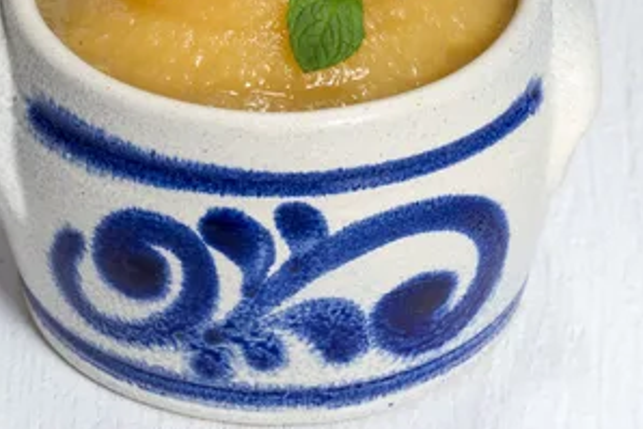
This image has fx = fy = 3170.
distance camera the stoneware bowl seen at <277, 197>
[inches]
around 20.3 inches
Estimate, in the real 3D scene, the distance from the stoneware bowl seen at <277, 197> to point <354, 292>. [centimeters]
around 2.4 centimeters
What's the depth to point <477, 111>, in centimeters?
around 52.5 centimeters
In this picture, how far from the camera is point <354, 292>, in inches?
around 20.7 inches
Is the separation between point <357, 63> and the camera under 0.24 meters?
no
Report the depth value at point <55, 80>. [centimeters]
around 52.5 centimeters
